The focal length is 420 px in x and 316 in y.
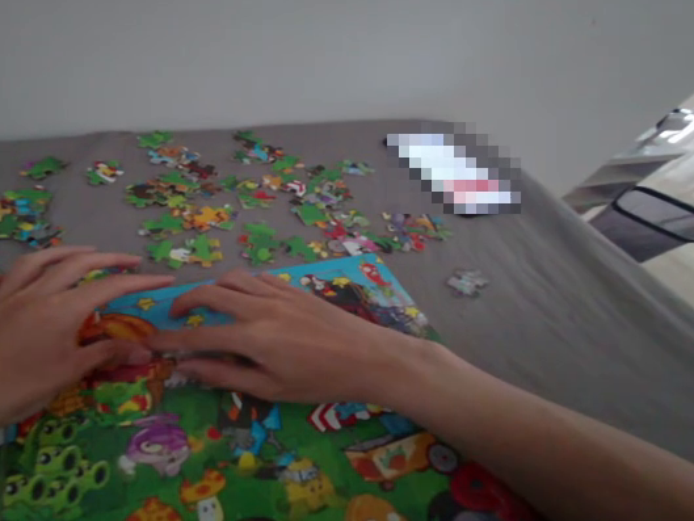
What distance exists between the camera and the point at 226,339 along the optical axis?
239 mm

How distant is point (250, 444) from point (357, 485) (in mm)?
62

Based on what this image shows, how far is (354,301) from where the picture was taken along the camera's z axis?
34.1cm

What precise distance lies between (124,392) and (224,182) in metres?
0.249

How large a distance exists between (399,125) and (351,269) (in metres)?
0.323

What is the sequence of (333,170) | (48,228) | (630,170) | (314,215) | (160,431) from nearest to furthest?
(160,431), (48,228), (314,215), (333,170), (630,170)

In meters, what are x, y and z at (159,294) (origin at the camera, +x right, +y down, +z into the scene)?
(-0.137, 0.035, 0.294)

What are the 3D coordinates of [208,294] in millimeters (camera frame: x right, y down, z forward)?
(-86, 29, 256)

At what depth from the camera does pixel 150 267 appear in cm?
30.5

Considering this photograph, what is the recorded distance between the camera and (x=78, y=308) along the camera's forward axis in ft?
0.683

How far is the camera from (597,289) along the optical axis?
16.46 inches

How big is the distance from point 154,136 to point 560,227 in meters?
0.425

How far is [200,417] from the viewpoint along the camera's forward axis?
252 mm

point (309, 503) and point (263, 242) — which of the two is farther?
point (263, 242)

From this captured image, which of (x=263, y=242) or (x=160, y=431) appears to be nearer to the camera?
(x=160, y=431)

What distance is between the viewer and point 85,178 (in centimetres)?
33.1

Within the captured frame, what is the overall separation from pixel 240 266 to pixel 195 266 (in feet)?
0.120

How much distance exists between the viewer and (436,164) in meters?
0.501

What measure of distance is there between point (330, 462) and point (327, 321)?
0.102m

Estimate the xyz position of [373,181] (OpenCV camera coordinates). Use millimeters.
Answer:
(26, -110, 445)

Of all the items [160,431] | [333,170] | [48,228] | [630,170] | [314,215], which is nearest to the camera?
[160,431]

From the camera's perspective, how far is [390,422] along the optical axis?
289 millimetres
